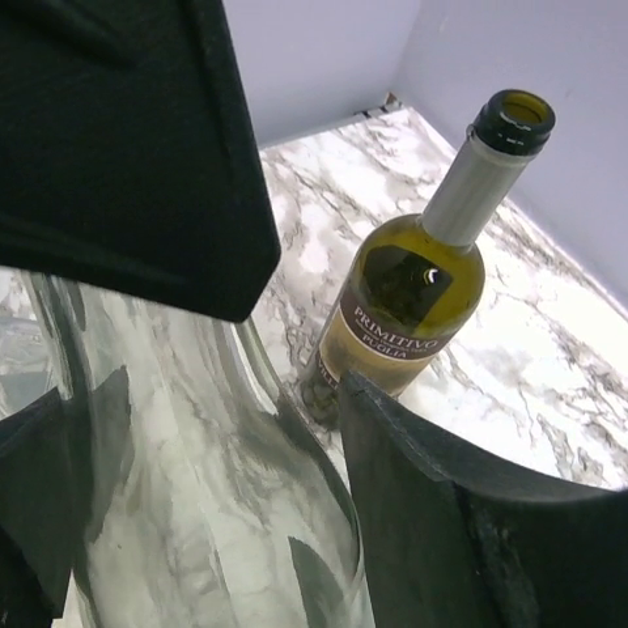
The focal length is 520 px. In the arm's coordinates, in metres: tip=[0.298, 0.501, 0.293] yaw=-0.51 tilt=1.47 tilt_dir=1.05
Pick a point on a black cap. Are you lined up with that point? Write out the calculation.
Black cap: at (516, 123)
Going straight down, the gripper lands at: (194, 553)
Error right in the image ≈ 0.109 m
Error up in the image ≈ 0.106 m
Image right, in the arm's axes = (cos(yaw), sin(yaw)) = (cos(-0.51), sin(-0.51)) = (0.873, -0.488)
Image up, in the arm's axes = (-sin(yaw), cos(yaw)) = (0.488, 0.873)
Move = error right × image right + error up × image up = 0.109 × (0.873, -0.488) + 0.106 × (0.488, 0.873) = (0.147, 0.039) m
Goal = tip + move = (0.298, 0.501) + (0.147, 0.039) = (0.445, 0.540) m
Length of the move = √(0.147² + 0.039²) = 0.152 m
Lined up (within 0.02 m)? 0.152 ≥ 0.02, so no
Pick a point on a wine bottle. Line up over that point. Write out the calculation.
Wine bottle: at (414, 284)
Going straight down, the gripper lands at: (194, 553)
Error right in the image ≈ 0.105 m
Error up in the image ≈ 0.100 m
Image right, in the arm's axes = (cos(yaw), sin(yaw)) = (cos(-0.51), sin(-0.51)) = (0.873, -0.488)
Image up, in the arm's axes = (-sin(yaw), cos(yaw)) = (0.488, 0.873)
Move = error right × image right + error up × image up = 0.105 × (0.873, -0.488) + 0.100 × (0.488, 0.873) = (0.140, 0.036) m
Goal = tip + move = (0.298, 0.501) + (0.140, 0.036) = (0.438, 0.537) m
Length of the move = √(0.140² + 0.036²) = 0.145 m
Lined up before the move (within 0.02 m)? 0.145 ≥ 0.02, so no
